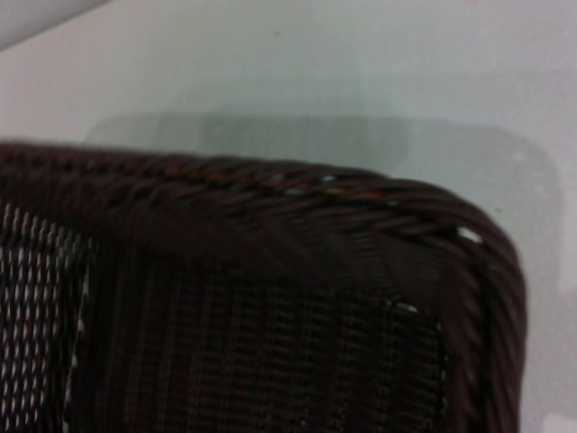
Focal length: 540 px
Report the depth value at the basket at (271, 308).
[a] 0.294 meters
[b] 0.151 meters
a

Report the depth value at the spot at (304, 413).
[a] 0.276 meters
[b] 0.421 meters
a

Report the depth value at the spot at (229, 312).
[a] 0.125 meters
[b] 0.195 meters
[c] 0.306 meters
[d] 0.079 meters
c

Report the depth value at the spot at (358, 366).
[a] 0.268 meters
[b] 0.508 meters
a

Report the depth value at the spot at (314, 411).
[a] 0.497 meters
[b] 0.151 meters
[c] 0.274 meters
c

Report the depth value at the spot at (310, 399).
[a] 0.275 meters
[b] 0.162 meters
a

